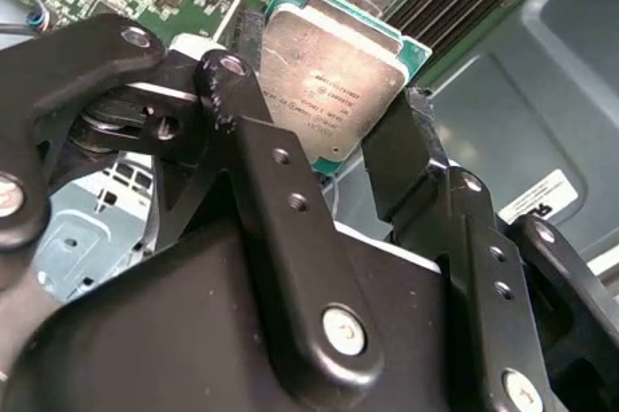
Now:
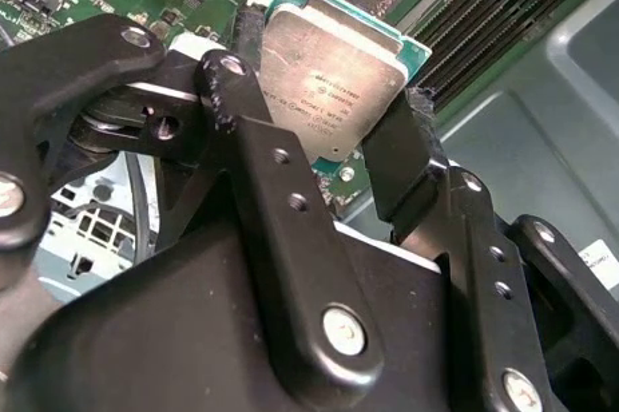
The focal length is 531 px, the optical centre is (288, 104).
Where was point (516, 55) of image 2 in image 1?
[495, 21]
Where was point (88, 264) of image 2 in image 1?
[114, 197]
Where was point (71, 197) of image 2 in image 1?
hidden
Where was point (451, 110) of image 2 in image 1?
[436, 72]
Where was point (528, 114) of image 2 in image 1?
[504, 71]
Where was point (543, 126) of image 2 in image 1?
[515, 80]
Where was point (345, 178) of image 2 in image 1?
hidden
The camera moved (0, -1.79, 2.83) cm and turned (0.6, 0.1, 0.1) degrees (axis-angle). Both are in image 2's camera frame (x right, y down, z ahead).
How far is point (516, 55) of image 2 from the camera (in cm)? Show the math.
In image 1: (495, 21)
Lens distortion: small
Without the rotation = (495, 21) rotated by (-0.6, -0.1, -0.1) degrees = (493, 26)
Disparity in y = 26 − 55 = -29 px
Pixels from centre = 26 − 104 = -78 px
Depth = (focal length × move down − pixels from centre × move ahead) ÷ disparity = (531 × (-1.79) − (-78) × 2.83) ÷ (-29) = (-950.49 − (-220.74)) ÷ (-29) = -729.75 ÷ (-29) = 25.2 cm
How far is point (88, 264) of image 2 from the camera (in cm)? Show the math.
In image 1: (114, 197)
Lens distortion: small
Without the rotation = (114, 197) rotated by (-0.6, -0.1, -0.1) degrees = (113, 203)
Disparity in y = 203 − 264 = -61 px
Pixels from centre = 203 − 104 = 99 px
Depth = (focal length × move down − pixels from centre × move ahead) ÷ disparity = (531 × (-1.79) − 99 × 2.83) ÷ (-61) = (-950.49 − 280.17) ÷ (-61) = -1230.66 ÷ (-61) = 20.2 cm
